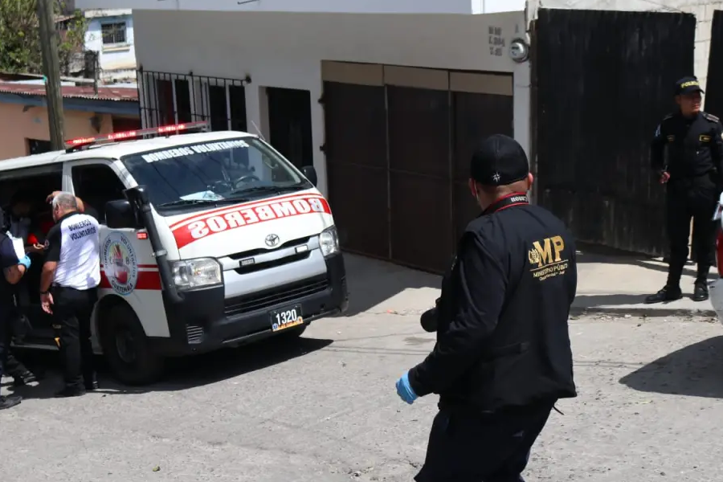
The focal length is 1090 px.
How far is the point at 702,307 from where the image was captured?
8.61 metres

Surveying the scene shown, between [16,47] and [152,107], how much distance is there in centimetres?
2037

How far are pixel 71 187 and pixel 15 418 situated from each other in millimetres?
2033

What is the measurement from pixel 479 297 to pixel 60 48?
97.3ft

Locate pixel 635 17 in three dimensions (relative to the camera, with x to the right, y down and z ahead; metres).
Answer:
(2.52, -2.06, 10.10)

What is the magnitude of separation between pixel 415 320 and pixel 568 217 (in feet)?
6.29

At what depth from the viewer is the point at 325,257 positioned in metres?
9.10

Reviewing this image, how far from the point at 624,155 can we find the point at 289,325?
12.4 feet

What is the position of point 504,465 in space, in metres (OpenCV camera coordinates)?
(0.54, 0.85, 4.12)

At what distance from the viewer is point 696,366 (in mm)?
7367

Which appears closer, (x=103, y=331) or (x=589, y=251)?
(x=103, y=331)

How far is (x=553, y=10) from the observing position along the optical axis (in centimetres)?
1061

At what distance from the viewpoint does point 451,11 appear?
10448 mm

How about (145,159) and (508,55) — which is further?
(508,55)

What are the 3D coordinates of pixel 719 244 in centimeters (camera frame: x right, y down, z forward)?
(221, 2, 672)

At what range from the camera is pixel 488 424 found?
396 cm

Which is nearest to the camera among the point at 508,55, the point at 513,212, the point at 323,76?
the point at 513,212

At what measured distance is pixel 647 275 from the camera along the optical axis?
33.2ft

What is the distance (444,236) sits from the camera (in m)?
12.2

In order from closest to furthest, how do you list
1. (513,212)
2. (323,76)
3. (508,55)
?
(513,212), (508,55), (323,76)

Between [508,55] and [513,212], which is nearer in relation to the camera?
[513,212]

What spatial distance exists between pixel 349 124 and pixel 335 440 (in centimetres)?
693

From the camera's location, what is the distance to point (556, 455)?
19.6 ft
